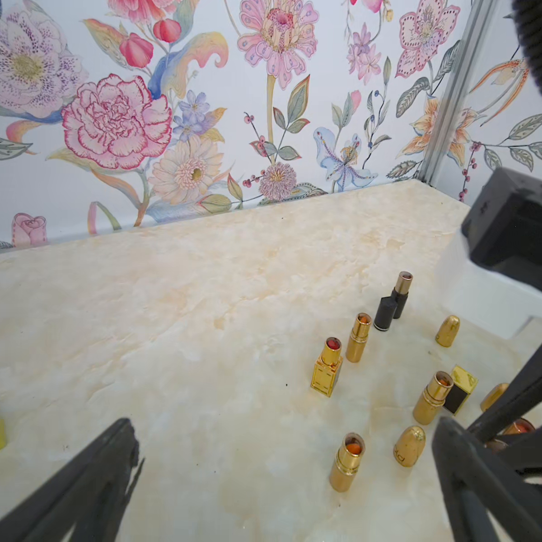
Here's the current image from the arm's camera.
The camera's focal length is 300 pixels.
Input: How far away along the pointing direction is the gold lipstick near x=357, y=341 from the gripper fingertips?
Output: 0.202 m more.
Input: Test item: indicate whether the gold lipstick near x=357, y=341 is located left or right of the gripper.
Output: It's right for the gold lipstick near x=357, y=341.
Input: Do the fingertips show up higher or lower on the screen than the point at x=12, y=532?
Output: In the photo, the fingertips appear higher than the point at x=12, y=532.
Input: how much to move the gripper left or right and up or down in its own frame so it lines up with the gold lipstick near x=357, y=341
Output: Move the gripper 0.080 m to the right and 0.137 m down.
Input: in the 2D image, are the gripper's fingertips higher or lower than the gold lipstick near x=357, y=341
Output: The gripper's fingertips are lower in the 2D image.
